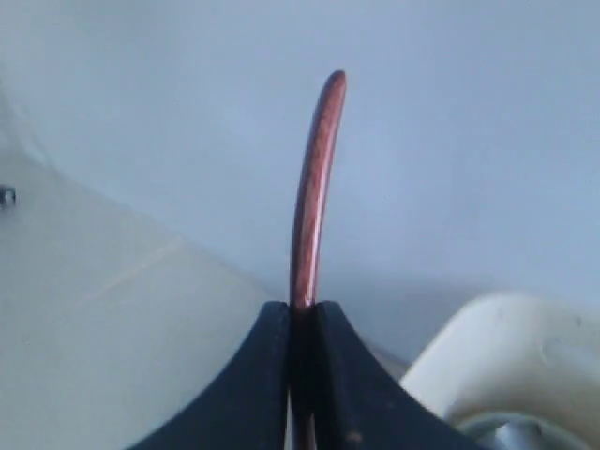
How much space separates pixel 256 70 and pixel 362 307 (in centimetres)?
27.2

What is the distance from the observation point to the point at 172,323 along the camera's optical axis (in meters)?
0.584

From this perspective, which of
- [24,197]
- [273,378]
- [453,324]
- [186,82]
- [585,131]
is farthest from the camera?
[24,197]

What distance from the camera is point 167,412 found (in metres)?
0.473

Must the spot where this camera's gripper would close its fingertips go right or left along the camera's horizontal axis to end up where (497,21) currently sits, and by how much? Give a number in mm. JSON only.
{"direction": "right", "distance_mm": 126}

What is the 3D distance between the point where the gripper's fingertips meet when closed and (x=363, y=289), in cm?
38.2

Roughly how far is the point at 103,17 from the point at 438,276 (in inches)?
20.28

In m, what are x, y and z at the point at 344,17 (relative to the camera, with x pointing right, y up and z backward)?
(0.037, 0.150, -0.370)

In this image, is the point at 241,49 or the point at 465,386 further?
the point at 241,49

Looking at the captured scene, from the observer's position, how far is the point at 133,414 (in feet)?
1.556

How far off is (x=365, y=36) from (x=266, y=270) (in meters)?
0.335

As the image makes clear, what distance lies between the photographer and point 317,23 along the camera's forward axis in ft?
1.278

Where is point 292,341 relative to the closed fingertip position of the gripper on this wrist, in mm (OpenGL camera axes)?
(-3, 5, 22)

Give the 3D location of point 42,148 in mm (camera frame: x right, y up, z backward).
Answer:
(-527, 119, -962)

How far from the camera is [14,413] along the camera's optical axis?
0.486m

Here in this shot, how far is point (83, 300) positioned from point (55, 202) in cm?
34.5

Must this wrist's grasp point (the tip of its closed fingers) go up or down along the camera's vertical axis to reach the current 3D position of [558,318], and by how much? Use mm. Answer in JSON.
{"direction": "down", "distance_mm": 50}

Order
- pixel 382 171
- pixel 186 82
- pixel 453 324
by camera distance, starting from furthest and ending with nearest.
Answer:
pixel 186 82, pixel 382 171, pixel 453 324

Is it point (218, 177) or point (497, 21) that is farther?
point (218, 177)

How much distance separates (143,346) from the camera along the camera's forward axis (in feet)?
1.826

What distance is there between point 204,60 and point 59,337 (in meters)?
0.385

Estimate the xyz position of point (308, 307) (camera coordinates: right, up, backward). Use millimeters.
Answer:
(2, -24, -108)

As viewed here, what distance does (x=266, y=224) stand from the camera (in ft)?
1.842

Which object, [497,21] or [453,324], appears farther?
[453,324]

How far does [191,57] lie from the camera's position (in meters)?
0.516

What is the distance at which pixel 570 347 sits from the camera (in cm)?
35.4
